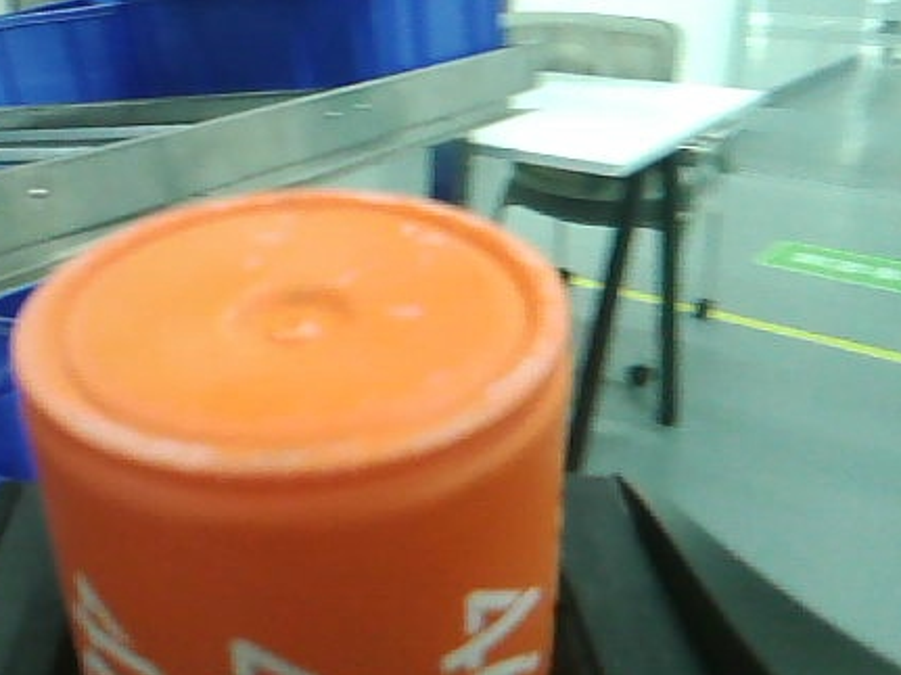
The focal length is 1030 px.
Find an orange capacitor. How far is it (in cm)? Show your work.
Position in the image: (297, 393)
Edges: (44, 495), (561, 495)
Size in pixels = 561 − 44 = 517 px
True size ≈ 4.0 cm
Distance = focal length × true size / size in pixels = 1030 × 4.0 / 517 = 8.0 cm
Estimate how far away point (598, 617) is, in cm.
8.8
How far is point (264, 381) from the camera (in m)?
0.076
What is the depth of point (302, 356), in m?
0.079
